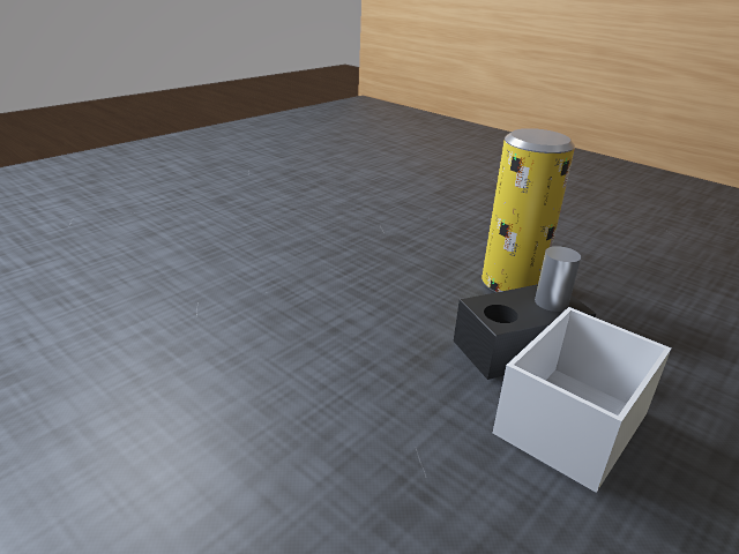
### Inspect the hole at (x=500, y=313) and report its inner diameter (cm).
2.4 cm.

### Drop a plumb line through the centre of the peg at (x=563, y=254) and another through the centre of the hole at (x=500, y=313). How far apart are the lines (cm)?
4.4 cm.

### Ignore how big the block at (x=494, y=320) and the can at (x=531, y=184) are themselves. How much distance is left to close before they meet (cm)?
3.0 cm.

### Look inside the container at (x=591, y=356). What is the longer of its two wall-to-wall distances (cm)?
7.9 cm.

